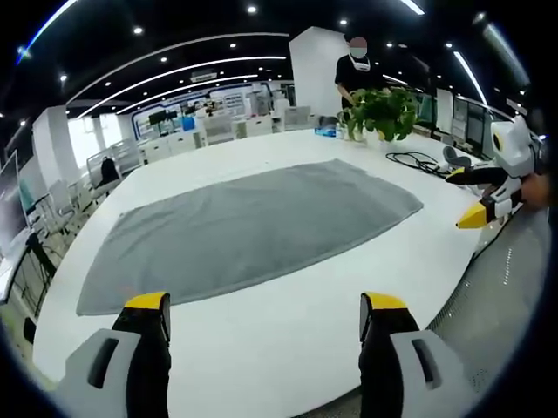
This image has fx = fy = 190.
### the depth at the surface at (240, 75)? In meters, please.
4.960 meters

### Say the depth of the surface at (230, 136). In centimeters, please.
256.6 centimeters

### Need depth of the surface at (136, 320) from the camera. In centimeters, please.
6.0 centimeters

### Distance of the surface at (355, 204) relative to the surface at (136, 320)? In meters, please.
0.372 meters

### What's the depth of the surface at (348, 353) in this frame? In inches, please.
5.0 inches

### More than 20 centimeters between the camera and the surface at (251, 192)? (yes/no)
Yes

